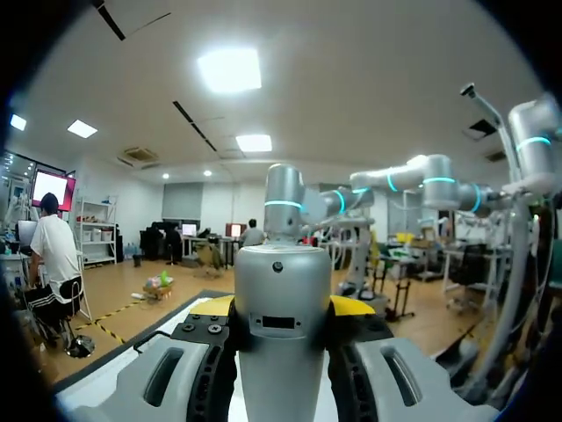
[INFO] closer to viewer pixel column 324, row 134 vs pixel column 329, row 98: pixel column 329, row 98
[INFO] depth reading for pixel column 306, row 86: 1.73 m
[INFO] which farther pixel column 416, row 275 or pixel column 177, row 167: pixel column 177, row 167
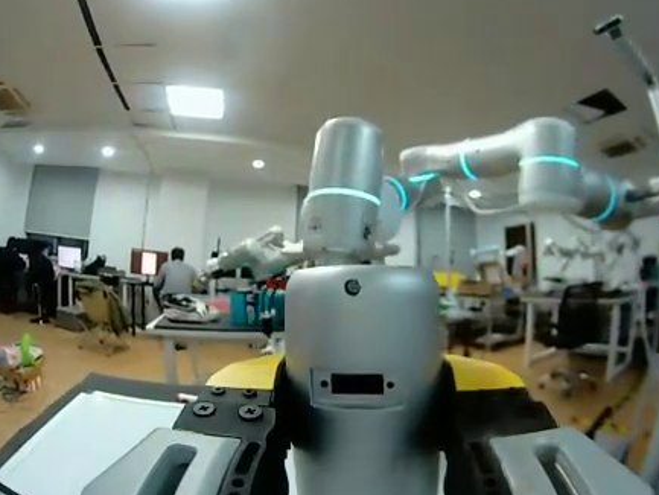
[INFO] closer to viewer pixel column 506, row 340 vs pixel column 515, row 63: pixel column 515, row 63
[INFO] depth reading for pixel column 553, row 98: 2.22 m
[INFO] which farther pixel column 641, row 177 or pixel column 264, row 46: pixel column 641, row 177
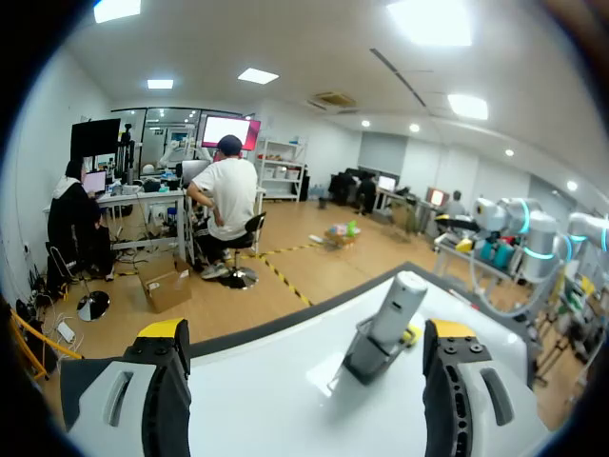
[INFO] closer to viewer pixel column 334, row 92 vs pixel column 211, row 347: pixel column 211, row 347
[INFO] depth reading for pixel column 227, row 310: 1.35 m
[INFO] which farther pixel column 159, row 226 or pixel column 422, row 124: pixel column 422, row 124
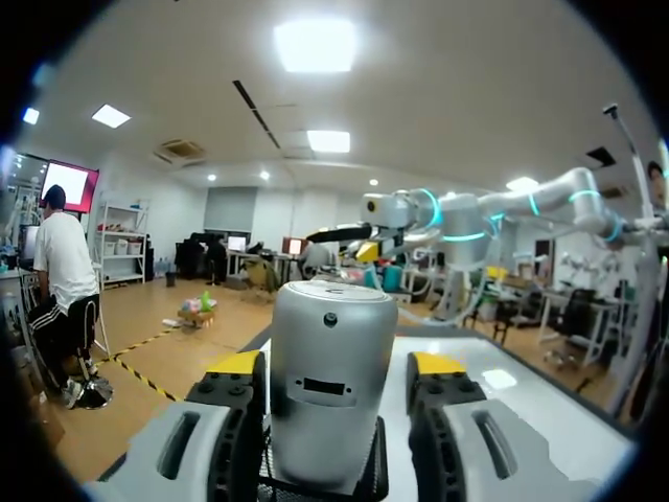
[INFO] closer to viewer pixel column 508, row 284 vs pixel column 321, row 190: pixel column 508, row 284
[INFO] depth reading for pixel column 207, row 189: 5.07 m
[INFO] which farther pixel column 177, row 281 or pixel column 182, row 378: pixel column 177, row 281
